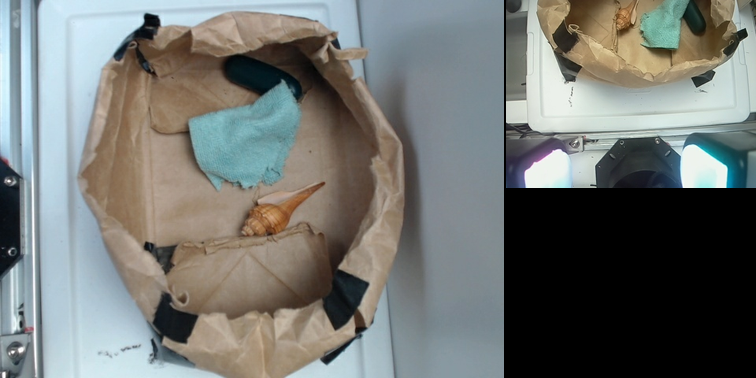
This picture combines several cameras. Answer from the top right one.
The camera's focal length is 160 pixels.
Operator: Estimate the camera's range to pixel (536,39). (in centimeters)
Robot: ~27.1 cm
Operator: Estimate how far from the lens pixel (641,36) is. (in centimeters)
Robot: ~28.5 cm
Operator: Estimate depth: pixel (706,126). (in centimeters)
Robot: ~28.2 cm
